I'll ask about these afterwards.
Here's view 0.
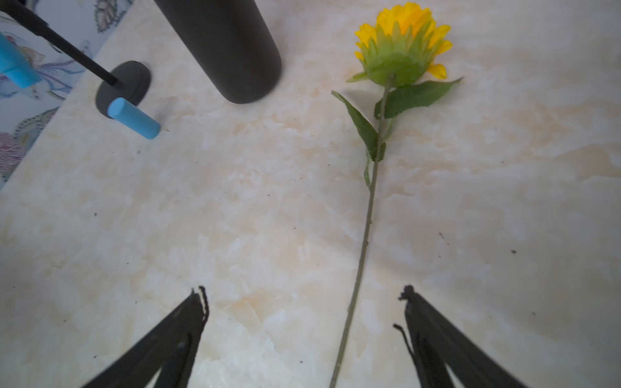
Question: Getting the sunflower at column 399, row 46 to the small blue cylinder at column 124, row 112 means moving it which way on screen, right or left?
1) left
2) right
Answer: 1)

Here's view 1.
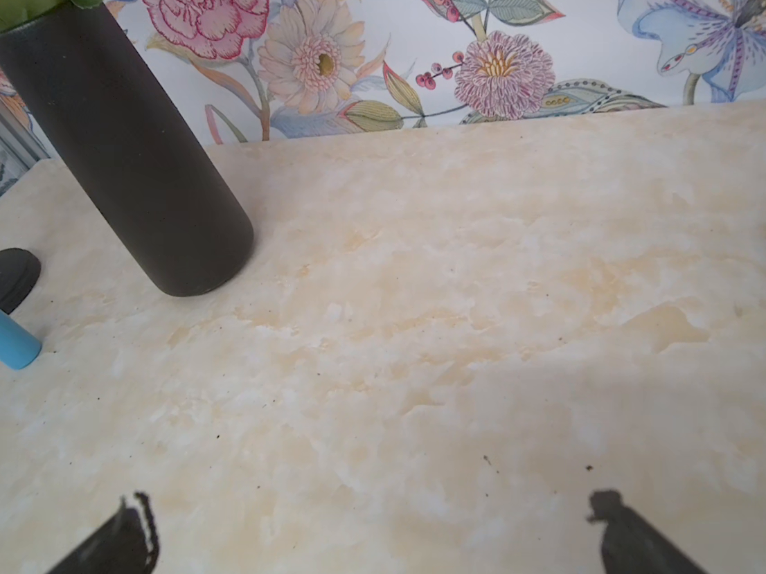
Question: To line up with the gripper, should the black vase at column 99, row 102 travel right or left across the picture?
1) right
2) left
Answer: 1)

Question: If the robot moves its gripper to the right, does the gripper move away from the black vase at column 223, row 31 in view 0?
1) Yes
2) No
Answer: 1)

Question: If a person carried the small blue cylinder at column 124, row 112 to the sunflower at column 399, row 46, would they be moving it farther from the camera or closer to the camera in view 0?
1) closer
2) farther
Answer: 1)

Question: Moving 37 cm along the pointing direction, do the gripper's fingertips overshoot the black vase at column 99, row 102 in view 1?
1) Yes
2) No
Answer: 1)

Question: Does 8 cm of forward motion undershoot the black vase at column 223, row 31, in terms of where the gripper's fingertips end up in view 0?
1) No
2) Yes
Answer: 2)

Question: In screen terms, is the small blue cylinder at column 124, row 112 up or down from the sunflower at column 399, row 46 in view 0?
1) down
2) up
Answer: 1)

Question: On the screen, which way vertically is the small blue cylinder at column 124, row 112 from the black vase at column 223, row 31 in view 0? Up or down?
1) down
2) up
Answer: 1)

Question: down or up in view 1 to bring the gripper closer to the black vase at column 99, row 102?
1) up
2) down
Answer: 1)

